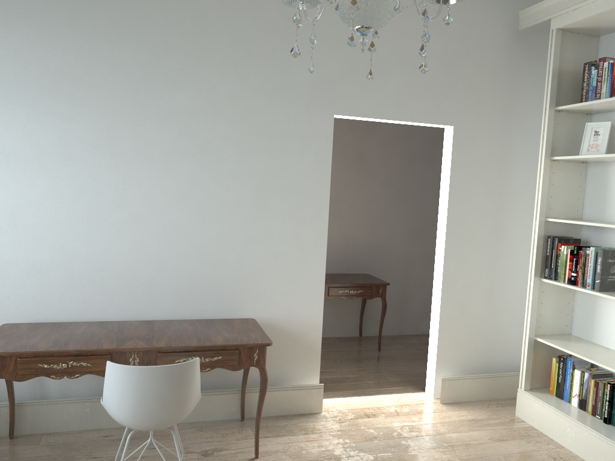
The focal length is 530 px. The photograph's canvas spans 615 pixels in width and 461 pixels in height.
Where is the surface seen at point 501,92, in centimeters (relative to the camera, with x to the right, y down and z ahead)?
(141, -100, 388)

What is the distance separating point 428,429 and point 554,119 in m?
2.21

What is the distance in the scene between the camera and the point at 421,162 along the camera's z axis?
18.2 feet

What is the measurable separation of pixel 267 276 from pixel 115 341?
1.07 m

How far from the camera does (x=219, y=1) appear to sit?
128 inches

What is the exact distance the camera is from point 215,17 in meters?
3.26

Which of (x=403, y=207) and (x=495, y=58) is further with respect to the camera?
(x=403, y=207)

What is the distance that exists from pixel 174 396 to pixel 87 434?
1.12 meters

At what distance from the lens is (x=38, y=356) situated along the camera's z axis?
258 cm

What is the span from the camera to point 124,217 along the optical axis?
322 centimetres

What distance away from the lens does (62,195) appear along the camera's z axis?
3.11 meters

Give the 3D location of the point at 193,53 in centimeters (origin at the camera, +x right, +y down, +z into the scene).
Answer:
(-70, -108, 324)

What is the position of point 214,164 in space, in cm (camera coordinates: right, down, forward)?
(-58, -42, 334)

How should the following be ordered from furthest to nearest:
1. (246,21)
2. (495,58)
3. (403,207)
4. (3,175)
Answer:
(403,207), (495,58), (246,21), (3,175)

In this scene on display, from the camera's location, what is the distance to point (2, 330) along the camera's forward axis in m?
2.86

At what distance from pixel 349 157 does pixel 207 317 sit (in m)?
2.52

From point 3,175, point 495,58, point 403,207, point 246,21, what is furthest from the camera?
point 403,207

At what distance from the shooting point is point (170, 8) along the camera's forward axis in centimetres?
318

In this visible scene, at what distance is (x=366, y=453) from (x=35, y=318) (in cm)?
208

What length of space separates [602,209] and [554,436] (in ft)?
4.93

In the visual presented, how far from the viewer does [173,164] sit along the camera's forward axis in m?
3.27

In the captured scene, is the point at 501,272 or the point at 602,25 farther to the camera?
the point at 501,272

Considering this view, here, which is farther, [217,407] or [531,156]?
[531,156]
